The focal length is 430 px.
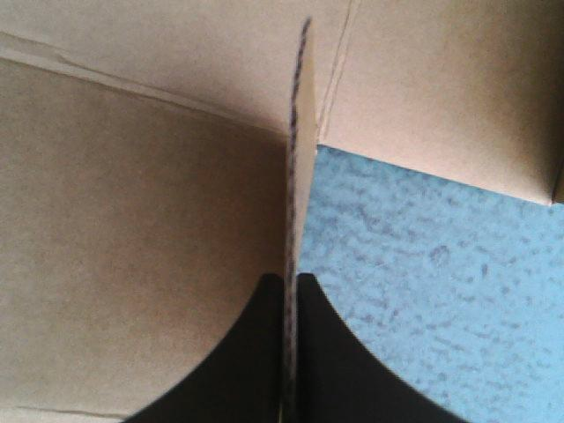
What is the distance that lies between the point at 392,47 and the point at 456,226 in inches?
3.13

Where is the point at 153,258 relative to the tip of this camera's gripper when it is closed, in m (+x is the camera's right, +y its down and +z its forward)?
(-0.047, -0.008, 0.034)

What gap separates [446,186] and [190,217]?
0.10 metres

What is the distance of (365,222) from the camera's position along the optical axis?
0.576 feet

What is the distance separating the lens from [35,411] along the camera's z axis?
6.19 inches

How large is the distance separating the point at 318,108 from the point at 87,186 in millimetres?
85

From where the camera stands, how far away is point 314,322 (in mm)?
91

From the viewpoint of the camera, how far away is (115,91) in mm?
144

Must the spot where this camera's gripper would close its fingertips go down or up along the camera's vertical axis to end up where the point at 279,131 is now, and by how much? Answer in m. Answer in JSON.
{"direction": "up", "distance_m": 0.054}

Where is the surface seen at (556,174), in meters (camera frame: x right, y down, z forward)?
(0.121, -0.008, 0.193)

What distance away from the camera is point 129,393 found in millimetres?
166

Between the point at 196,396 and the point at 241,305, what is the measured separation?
10.3cm

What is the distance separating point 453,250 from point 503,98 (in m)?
0.07

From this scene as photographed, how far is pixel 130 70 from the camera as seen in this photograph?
144 mm

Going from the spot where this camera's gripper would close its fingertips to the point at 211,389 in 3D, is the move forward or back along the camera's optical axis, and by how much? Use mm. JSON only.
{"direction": "back", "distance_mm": 54}

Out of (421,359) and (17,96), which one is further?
(421,359)

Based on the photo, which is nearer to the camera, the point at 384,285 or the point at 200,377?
the point at 200,377

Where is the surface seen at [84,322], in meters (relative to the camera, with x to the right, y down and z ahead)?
(-0.070, 0.047, 0.155)

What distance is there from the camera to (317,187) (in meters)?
0.17

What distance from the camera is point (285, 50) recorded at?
0.15 metres

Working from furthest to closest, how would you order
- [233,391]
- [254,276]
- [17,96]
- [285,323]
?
[254,276] > [17,96] > [285,323] > [233,391]

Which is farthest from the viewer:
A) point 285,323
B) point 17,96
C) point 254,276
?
point 254,276

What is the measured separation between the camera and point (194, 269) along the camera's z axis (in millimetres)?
161

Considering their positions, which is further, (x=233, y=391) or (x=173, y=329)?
(x=173, y=329)

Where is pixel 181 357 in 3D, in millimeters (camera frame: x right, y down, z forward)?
(-38, 63, 167)

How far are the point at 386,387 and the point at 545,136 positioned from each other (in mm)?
162

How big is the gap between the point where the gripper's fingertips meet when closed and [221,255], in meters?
0.05
